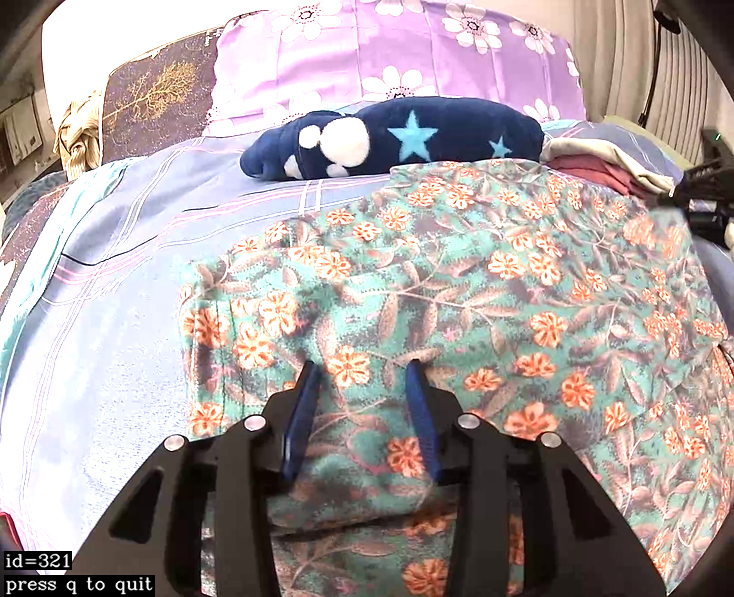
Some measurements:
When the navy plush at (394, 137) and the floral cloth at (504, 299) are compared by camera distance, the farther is the navy plush.
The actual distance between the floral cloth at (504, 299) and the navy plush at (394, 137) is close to 229 millimeters.
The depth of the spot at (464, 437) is 69 millimeters.
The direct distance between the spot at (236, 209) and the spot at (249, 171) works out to 142 millimeters.
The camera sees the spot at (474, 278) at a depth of 140 millimeters.
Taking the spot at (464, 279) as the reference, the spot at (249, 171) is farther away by 197 millimeters.
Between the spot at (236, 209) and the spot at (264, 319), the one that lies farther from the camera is the spot at (236, 209).
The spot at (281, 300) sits 133 millimeters from the camera.
